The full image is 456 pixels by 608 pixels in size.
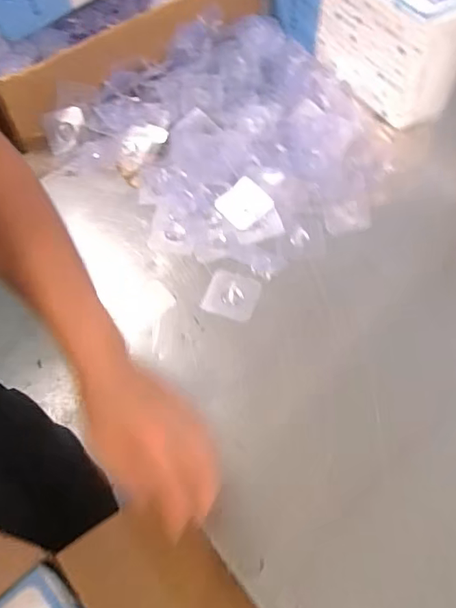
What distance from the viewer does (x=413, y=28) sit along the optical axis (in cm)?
59.8

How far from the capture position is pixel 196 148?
0.664 m

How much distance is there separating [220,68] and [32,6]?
346 millimetres

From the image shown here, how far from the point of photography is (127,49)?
2.245 ft

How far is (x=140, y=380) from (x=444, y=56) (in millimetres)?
532

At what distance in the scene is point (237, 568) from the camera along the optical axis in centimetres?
44.6

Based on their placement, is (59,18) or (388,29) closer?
(388,29)

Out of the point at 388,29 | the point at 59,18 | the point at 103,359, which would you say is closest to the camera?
the point at 103,359

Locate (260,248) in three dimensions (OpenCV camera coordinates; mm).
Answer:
(36, -65, 603)

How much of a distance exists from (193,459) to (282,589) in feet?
0.466

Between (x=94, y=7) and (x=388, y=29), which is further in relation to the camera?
(x=94, y=7)

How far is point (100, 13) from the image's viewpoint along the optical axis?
88.3 centimetres

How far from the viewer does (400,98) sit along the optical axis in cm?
67.6

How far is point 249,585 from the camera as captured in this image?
0.438 m

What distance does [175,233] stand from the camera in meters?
0.618

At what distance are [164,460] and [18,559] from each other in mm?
180

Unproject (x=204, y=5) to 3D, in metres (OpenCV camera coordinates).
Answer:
(-0.034, -0.408, 0.690)

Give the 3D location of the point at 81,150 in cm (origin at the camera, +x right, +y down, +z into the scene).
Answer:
(-19.7, -20.6, 68.1)

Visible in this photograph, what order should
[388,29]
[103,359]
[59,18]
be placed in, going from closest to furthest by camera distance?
[103,359], [388,29], [59,18]

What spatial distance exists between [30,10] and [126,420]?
72.1 cm

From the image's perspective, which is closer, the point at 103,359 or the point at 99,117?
the point at 103,359

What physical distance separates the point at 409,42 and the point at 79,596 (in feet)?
2.221

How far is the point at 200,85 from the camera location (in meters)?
0.679
